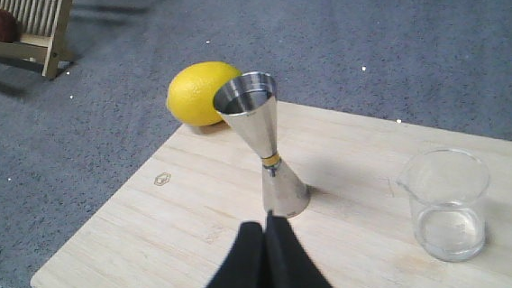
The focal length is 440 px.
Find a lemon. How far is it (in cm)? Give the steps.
Pixel: (196, 84)
Opposite edges: (186, 123), (212, 61)
Span in pixels = sqrt((212 - 186)^2 + (123 - 61)^2) = 67 px
Actual span ≈ 6.9 cm
Depth = focal length * actual span / span in pixels = 440 * 6.9 / 67 = 45.3 cm
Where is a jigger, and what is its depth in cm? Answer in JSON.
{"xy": [245, 102], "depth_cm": 32.3}
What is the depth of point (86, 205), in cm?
47.3
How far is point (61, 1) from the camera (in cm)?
71.3
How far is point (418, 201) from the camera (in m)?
0.277
